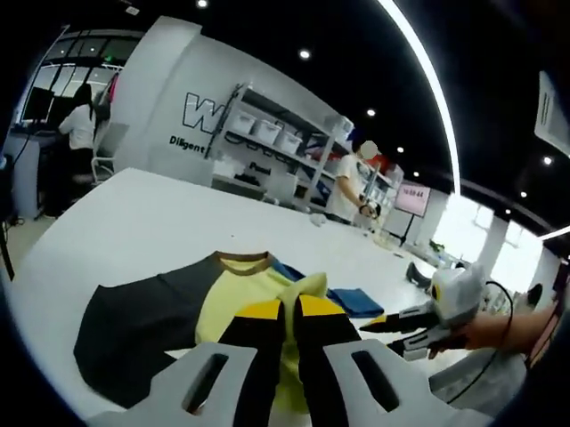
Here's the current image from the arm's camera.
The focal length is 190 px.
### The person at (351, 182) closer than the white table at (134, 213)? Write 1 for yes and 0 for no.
0

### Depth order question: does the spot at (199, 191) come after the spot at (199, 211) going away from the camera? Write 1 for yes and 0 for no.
1

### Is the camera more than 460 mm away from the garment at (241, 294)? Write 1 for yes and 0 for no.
0

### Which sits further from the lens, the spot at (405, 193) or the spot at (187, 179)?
The spot at (405, 193).

